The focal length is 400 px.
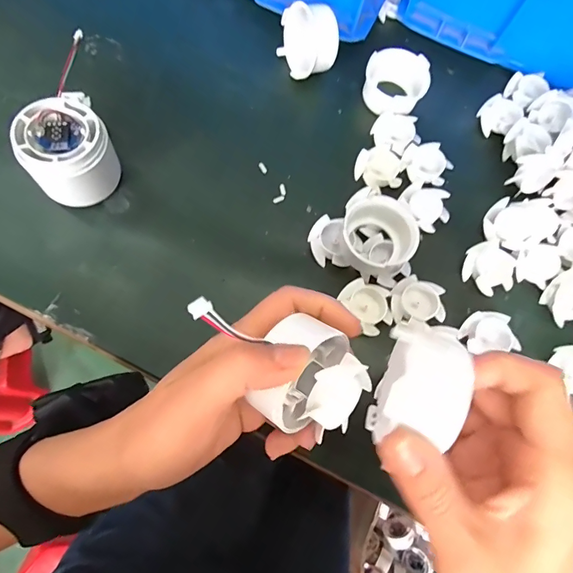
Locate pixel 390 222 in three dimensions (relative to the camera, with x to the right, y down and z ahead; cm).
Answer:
(7.6, -4.6, 28.9)

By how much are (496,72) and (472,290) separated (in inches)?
8.74

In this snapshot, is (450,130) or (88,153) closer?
(88,153)

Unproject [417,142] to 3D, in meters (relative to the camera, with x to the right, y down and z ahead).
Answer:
(0.111, -0.123, 0.338)

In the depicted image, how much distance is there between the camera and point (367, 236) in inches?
12.29

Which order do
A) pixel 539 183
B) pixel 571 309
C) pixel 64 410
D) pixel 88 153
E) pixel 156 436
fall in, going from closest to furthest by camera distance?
pixel 156 436 < pixel 64 410 < pixel 88 153 < pixel 571 309 < pixel 539 183

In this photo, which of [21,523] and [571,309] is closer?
[21,523]

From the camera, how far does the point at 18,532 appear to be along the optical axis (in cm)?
19.6

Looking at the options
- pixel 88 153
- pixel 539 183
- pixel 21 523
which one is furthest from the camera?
pixel 539 183

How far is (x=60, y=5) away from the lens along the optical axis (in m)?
0.363

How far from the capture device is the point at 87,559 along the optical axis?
38.0cm

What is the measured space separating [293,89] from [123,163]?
6.56 inches

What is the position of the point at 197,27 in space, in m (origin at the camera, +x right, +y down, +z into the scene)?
(-0.082, -0.237, 0.364)

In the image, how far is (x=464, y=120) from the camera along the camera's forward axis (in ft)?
1.196

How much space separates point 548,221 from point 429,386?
25.4 cm

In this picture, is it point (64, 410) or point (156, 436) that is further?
point (64, 410)

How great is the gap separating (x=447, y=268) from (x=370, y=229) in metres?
0.071

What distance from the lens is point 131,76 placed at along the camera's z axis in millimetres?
342

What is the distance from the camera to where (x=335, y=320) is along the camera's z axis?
0.205 metres

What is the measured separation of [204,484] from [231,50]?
421 mm

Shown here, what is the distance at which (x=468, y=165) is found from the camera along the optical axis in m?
0.350

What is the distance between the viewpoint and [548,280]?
314 millimetres

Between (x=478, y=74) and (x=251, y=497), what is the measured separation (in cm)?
47.7
